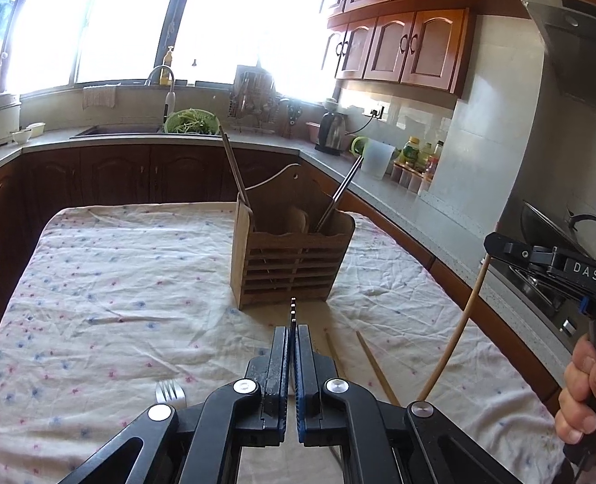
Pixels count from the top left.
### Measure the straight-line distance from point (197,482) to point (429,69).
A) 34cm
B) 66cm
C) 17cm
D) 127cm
D

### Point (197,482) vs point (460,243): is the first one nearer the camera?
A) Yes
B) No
A

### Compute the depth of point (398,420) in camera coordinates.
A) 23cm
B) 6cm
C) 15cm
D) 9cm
B

